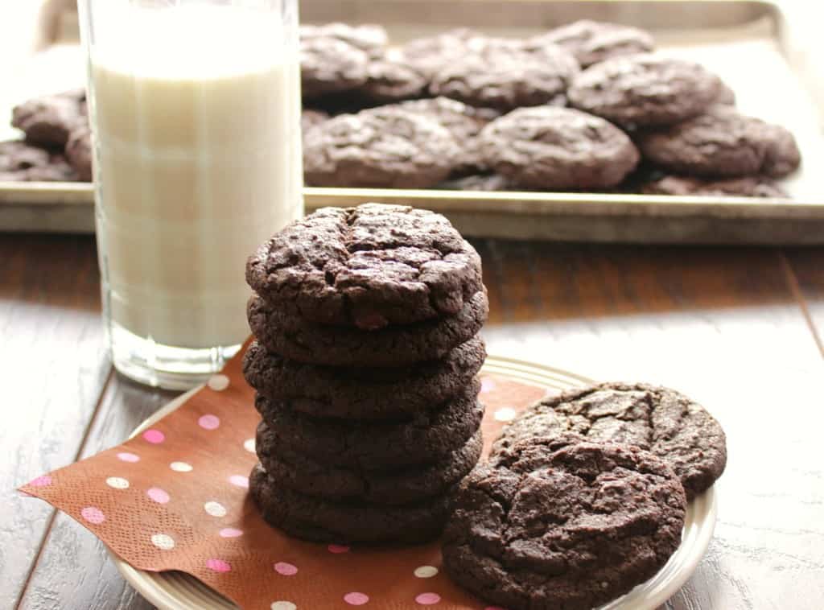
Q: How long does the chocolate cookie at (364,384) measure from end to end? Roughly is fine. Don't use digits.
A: seven centimetres
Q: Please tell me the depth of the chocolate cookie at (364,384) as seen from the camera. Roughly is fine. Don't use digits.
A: fifty-six centimetres
